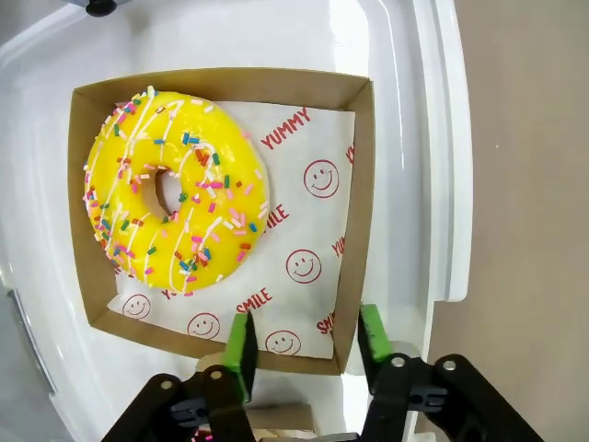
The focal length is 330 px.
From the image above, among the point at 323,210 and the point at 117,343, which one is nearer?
the point at 323,210

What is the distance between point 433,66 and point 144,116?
12.3cm

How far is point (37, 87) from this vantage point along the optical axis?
6.45 inches

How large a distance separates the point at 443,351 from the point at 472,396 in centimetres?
10.6

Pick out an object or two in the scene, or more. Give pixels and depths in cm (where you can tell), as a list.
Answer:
- cardboard tray [354, 183]: 14.5 cm
- yellow sprinkled donut [176, 190]

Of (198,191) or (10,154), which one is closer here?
(198,191)

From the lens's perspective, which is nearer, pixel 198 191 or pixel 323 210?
pixel 198 191

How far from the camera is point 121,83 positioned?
0.419 feet

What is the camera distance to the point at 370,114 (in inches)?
4.74

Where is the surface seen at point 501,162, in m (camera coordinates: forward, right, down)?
(0.148, 0.107, -0.033)

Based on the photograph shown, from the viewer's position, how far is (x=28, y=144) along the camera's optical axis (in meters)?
0.174

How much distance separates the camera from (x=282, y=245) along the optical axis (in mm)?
164

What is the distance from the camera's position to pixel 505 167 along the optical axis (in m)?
0.148

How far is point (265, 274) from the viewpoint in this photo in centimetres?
16.9

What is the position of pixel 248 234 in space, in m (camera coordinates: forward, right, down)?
(0.136, -0.019, 0.003)

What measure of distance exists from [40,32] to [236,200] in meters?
0.171

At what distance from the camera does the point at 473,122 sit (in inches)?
5.73

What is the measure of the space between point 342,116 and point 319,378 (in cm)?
14.5
